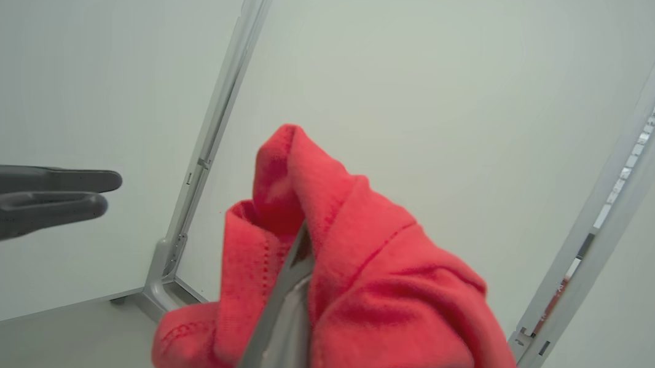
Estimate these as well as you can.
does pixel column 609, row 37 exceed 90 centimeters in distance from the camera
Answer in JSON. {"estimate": false}
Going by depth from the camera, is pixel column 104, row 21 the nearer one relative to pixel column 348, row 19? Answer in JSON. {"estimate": true}
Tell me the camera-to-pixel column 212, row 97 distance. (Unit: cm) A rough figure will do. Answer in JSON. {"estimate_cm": 85}
